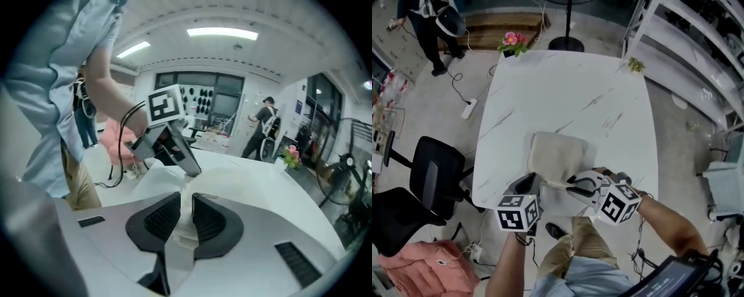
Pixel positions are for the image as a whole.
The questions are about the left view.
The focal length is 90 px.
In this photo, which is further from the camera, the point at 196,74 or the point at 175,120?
the point at 196,74

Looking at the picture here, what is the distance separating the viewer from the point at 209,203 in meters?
0.077

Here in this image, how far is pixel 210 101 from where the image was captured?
284.2 centimetres

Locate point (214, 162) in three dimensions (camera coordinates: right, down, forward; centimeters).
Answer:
(10.5, 4.7, 32.3)

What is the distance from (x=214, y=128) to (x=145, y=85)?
3.356m

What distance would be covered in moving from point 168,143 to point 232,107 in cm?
330.8

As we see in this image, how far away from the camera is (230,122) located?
2841 millimetres

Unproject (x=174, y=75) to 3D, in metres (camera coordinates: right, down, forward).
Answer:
(-0.500, -2.990, 2.867)

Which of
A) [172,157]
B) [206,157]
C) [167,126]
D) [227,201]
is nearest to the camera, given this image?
[227,201]

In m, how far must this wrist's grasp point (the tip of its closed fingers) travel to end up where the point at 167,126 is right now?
0.099

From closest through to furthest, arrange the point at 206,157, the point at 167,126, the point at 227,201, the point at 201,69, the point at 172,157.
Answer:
the point at 227,201 < the point at 167,126 < the point at 172,157 < the point at 206,157 < the point at 201,69

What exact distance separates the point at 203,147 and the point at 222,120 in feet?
4.391

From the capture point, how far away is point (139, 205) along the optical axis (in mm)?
69

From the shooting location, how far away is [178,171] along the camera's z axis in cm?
24.6

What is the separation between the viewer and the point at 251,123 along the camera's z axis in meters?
2.027

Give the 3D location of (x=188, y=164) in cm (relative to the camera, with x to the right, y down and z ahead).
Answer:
(0.4, 2.8, 17.4)

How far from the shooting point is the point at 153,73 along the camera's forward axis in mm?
2745

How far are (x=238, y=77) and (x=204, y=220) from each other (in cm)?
374.8

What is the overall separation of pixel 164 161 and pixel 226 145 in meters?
2.590

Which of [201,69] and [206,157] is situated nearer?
[206,157]

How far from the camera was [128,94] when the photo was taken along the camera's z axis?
9.841ft

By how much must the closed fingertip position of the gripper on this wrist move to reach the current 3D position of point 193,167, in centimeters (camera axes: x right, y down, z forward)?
(2.1, -1.6, 7.4)

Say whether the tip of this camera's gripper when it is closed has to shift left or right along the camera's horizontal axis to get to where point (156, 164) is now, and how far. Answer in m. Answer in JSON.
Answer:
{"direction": "left", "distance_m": 0.085}

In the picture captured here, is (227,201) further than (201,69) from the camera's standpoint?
No

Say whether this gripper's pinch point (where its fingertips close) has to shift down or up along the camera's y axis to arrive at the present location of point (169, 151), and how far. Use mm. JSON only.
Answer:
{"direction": "up", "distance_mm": 51}

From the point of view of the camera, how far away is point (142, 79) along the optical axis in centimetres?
297.2

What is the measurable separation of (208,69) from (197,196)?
3805 mm
